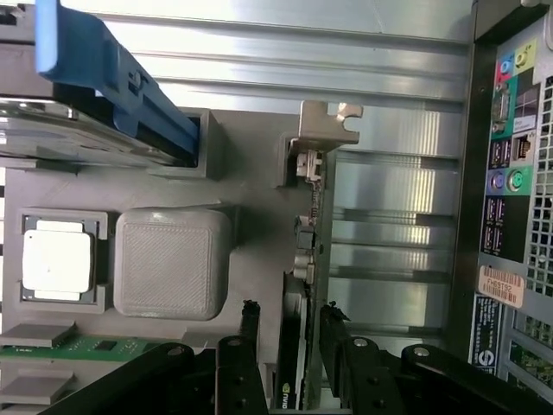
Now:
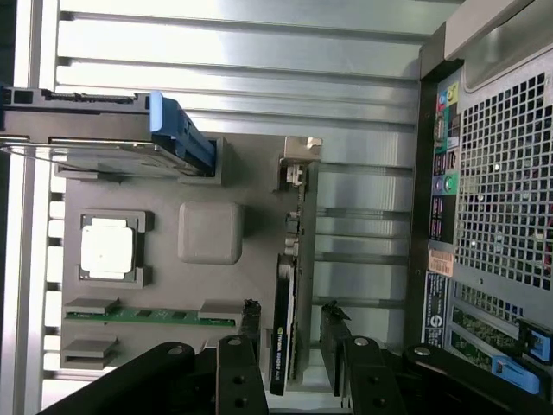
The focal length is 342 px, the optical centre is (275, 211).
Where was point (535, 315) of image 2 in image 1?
out of view
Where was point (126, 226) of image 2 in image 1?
[83, 231]
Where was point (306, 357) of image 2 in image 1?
[316, 400]
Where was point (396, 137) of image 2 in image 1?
[437, 118]
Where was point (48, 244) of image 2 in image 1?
out of view
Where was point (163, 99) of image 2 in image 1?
[61, 9]
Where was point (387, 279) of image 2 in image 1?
[421, 301]
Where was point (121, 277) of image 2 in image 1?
[76, 297]
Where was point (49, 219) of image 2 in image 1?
out of view
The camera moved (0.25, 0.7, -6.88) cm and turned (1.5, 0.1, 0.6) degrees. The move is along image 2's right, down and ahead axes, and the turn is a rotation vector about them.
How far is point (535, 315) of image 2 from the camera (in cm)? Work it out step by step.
Same point in image 1: out of view, so can't triangulate
Depth by eye ≈ 17.1 cm
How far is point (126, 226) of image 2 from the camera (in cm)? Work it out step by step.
Same point in image 1: (83, 231)
Lens distortion: small
With the camera's turn undone = (83, 231) rotated by (-1.5, -0.1, -0.6) degrees = (82, 242)
Disparity in x = 82 - 126 = -44 px
Pixels from centre = 82 - 275 = -193 px
Depth = (focal length × move right - pixels from centre × move ahead) / disparity = (342 × 0.25 - (-193) × (-6.88)) / (-44) = (85.5 - 1327.84) / (-44) = -1242.34 / (-44) = 28.2 cm
